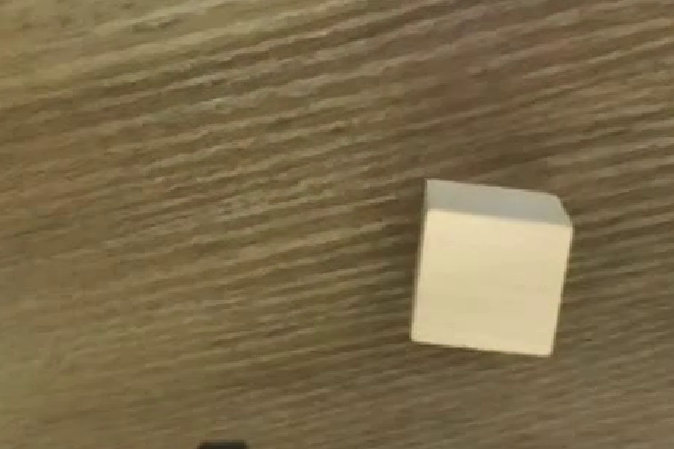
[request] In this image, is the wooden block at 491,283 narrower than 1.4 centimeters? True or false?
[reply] false
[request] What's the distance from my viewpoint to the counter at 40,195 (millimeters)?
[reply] 257
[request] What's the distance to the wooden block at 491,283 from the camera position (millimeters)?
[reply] 225
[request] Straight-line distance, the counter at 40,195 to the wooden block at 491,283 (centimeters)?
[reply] 11.2
